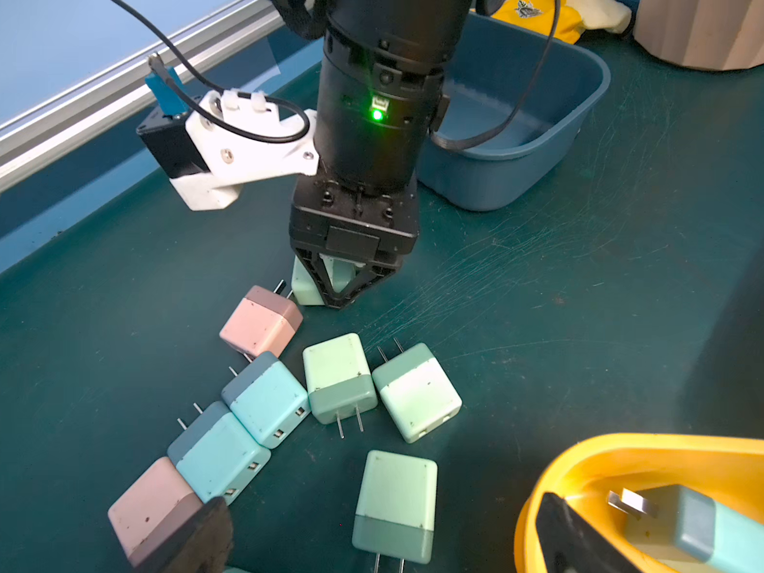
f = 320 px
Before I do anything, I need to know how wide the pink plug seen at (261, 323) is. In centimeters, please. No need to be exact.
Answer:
4
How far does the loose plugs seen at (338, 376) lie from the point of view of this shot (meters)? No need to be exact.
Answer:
0.20
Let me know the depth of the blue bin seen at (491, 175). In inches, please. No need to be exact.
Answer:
10
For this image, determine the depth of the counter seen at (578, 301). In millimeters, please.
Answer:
234
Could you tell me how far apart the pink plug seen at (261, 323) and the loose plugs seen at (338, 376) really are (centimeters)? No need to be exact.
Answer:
7
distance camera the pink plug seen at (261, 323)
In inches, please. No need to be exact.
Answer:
9
